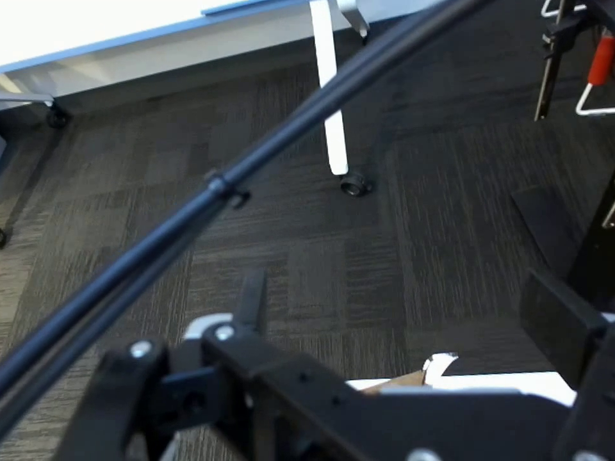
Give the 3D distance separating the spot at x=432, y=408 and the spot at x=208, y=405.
Roughly 2.2 in in a straight line.
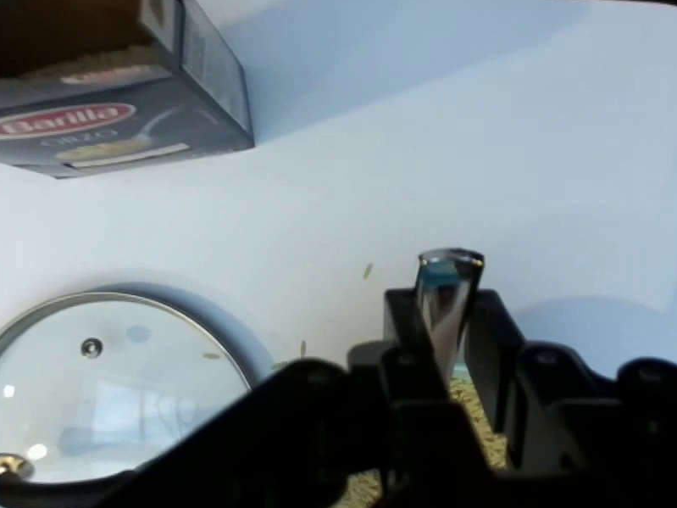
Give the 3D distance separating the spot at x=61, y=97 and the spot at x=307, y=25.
Roughly 6.4 in in a straight line.
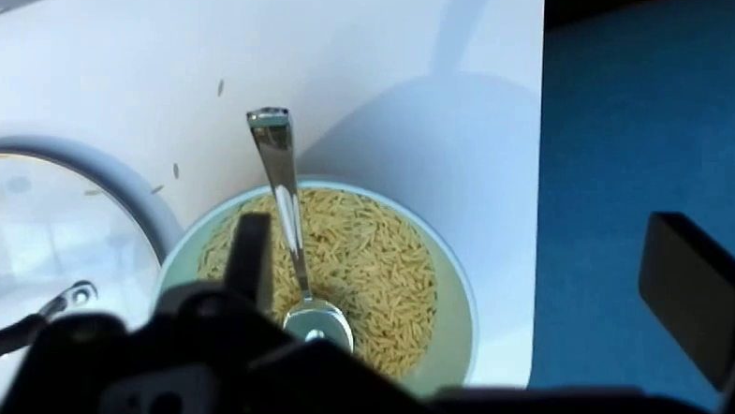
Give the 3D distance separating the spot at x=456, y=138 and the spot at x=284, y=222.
Roughly 4.3 in in a straight line.
